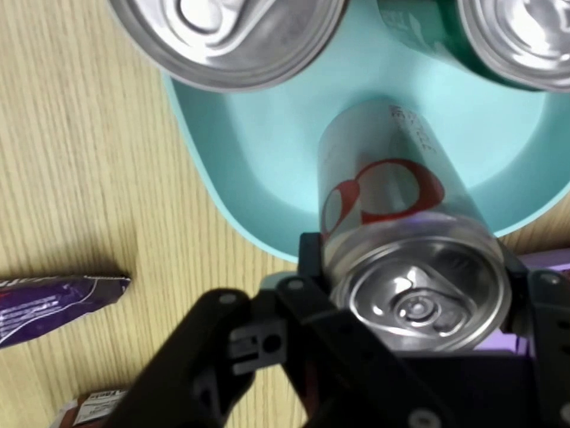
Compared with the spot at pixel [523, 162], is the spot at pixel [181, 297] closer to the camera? no
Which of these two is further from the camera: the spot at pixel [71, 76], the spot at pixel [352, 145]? spot at pixel [71, 76]
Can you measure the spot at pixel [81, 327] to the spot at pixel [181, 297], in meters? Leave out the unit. 0.072
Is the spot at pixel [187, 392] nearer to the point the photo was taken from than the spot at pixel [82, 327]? yes
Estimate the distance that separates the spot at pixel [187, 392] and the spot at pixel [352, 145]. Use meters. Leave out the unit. 0.117
